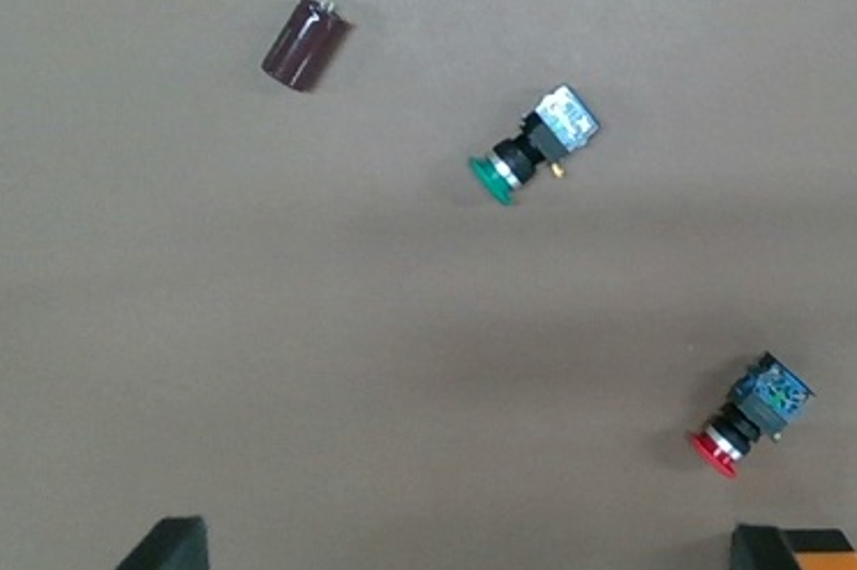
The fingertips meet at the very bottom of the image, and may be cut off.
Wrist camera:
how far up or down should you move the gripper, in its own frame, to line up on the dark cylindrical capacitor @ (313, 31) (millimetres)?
up by 128 millimetres
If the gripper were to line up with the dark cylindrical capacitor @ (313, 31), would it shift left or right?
left
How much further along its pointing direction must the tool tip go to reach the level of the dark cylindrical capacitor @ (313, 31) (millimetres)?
385 millimetres
